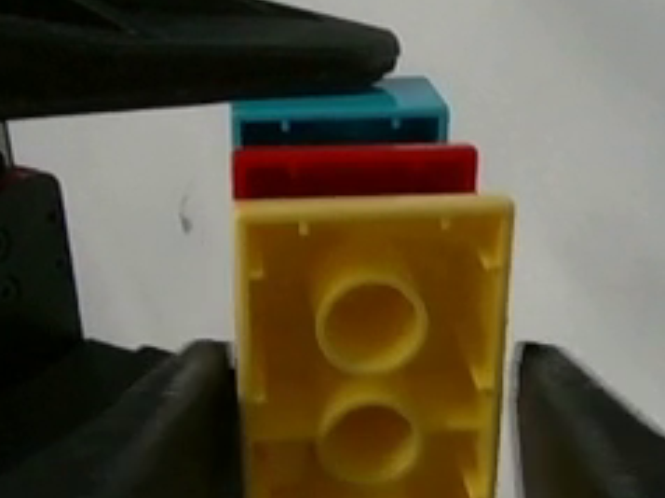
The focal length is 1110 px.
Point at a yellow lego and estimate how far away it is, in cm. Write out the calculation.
Pixel: (370, 297)
Edge pixels: (245, 430), (499, 425)
Apparent span = √((499 - 245)² + (430 - 425)²) = 254 px
True span ≈ 3.1 cm
Distance = focal length · true span / apparent span = 1110 · 3.1 / 254 = 13.5 cm
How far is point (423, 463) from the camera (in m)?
0.135
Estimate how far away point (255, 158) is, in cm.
14.1
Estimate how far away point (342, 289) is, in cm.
12.4
